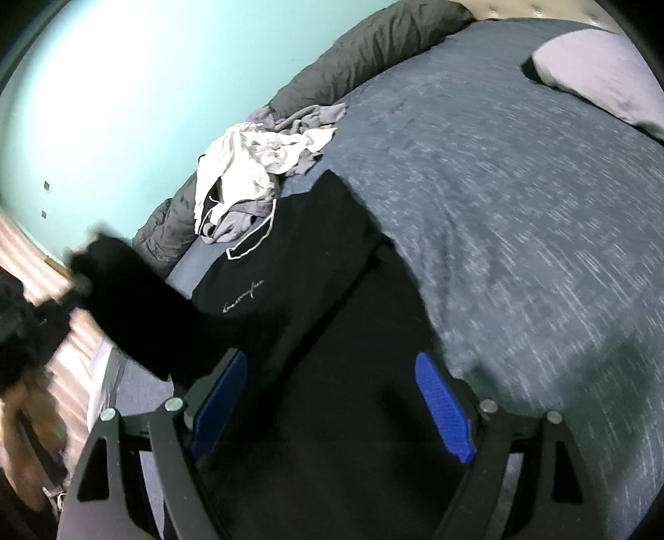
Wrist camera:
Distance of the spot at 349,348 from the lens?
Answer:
approx. 21 cm
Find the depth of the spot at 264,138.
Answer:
approx. 58 cm
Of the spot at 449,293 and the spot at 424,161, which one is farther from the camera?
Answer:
the spot at 424,161
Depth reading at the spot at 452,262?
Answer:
approx. 18 cm
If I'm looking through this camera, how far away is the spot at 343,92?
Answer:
approx. 63 cm
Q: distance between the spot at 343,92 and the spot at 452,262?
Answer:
approx. 74 cm
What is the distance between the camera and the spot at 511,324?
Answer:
approx. 13 cm
